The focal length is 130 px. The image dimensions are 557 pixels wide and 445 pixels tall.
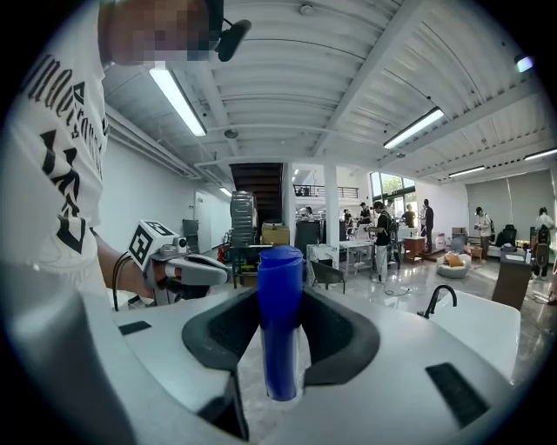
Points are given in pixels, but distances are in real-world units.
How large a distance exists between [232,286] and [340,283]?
218.8 cm

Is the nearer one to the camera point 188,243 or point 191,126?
point 191,126

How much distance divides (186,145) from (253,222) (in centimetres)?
223.6

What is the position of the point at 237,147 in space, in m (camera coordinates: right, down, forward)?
(-0.876, -1.528, 2.361)

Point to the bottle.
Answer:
[279, 295]

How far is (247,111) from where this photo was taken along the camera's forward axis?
1581 millimetres

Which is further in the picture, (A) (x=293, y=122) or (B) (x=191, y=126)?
(A) (x=293, y=122)

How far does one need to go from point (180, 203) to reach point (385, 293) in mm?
4860

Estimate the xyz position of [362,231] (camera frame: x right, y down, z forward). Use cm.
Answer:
(230.5, 24.2, 335.8)

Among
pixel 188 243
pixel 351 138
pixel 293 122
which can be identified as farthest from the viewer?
pixel 188 243

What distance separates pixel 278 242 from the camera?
2.641 meters

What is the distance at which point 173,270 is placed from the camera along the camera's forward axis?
178 millimetres

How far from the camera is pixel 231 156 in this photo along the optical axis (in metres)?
2.726

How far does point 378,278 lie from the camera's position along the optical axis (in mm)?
2411

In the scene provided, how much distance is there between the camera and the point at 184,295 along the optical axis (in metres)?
0.211

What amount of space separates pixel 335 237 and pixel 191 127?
10.497ft

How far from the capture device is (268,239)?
2.607 metres

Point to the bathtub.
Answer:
[484, 326]

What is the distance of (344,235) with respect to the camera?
3021 millimetres
